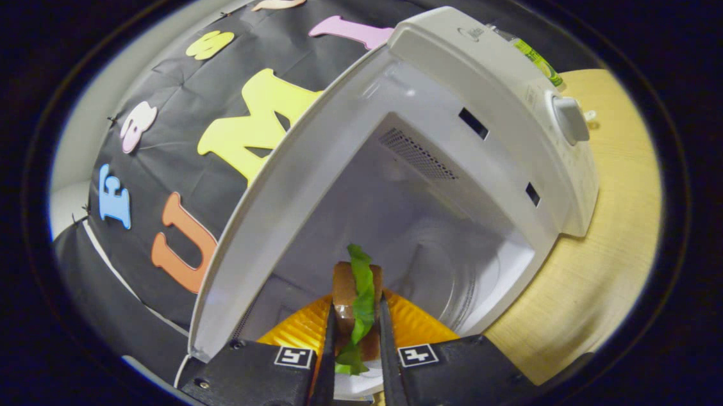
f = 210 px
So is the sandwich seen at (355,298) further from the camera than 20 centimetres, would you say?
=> No
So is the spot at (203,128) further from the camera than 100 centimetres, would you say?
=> No
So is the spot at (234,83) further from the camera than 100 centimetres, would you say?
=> No
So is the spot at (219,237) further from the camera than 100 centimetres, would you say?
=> No
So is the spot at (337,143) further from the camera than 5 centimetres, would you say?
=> Yes
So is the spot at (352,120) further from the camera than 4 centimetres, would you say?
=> Yes
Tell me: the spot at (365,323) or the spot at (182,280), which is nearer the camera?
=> The spot at (365,323)
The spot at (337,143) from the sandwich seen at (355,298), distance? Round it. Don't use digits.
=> Nine centimetres
